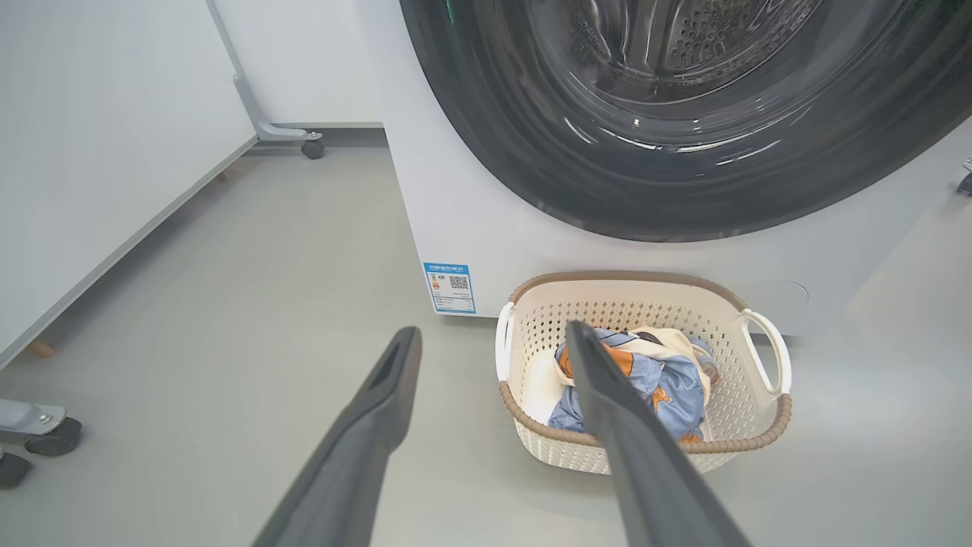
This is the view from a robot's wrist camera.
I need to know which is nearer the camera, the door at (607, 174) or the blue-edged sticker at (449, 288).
the door
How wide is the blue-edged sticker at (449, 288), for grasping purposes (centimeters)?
6.6 cm
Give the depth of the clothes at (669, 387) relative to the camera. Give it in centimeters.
42.4 cm
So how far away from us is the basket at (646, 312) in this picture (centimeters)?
51.1 cm
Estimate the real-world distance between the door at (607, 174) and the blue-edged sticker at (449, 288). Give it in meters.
0.284 m
